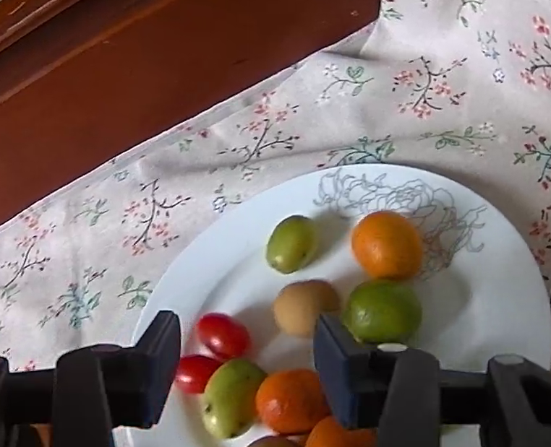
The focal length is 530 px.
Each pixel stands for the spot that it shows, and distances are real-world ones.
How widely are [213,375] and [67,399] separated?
0.535 ft

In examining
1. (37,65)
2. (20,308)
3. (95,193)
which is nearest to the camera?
(37,65)

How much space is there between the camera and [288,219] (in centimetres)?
27.6

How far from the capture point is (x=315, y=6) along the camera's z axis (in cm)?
34.9

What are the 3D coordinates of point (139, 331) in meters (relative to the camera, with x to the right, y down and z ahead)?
(-0.073, 0.059, 0.279)

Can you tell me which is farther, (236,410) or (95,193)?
(95,193)

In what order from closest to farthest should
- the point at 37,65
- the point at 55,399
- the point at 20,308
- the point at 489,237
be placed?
the point at 55,399
the point at 489,237
the point at 37,65
the point at 20,308

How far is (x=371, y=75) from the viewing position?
0.343 metres

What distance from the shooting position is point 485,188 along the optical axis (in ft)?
0.867

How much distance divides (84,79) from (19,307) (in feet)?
0.559

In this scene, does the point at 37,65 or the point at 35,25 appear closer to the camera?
the point at 35,25

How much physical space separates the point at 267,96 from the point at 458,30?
0.144 metres

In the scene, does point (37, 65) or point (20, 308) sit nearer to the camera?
point (37, 65)

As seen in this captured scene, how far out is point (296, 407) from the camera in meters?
0.204

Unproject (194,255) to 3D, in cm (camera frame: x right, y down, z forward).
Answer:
(-4.6, 1.8, 30.2)

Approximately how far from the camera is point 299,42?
0.366 meters

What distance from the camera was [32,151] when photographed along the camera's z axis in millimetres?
373

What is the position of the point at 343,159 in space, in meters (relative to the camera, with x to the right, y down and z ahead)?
(0.039, -0.037, 0.310)

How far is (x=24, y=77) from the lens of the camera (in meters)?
0.329

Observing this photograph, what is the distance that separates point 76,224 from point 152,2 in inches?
6.64

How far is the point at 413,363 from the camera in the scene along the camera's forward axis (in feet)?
0.301

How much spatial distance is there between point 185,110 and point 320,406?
0.252 m

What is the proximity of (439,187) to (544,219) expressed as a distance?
0.057 m
